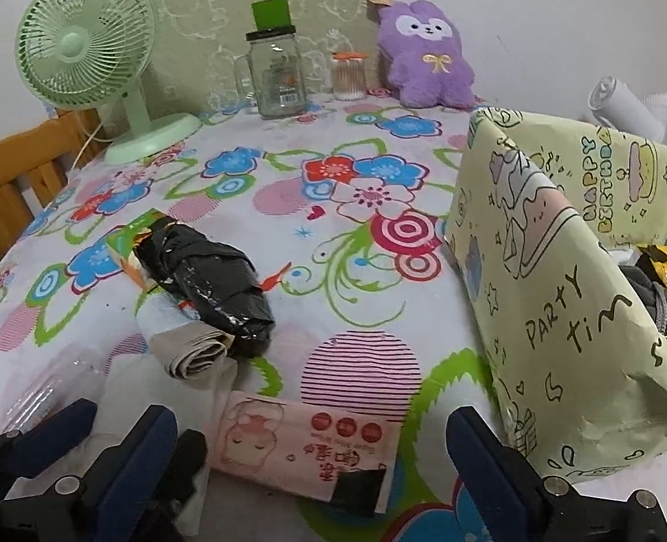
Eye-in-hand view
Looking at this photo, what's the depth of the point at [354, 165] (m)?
0.344m.
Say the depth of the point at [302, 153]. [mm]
383mm.
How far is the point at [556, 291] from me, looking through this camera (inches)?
3.7in.
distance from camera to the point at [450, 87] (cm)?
47.6cm.
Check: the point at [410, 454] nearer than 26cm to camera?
Yes.
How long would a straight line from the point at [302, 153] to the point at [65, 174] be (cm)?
62.2cm.
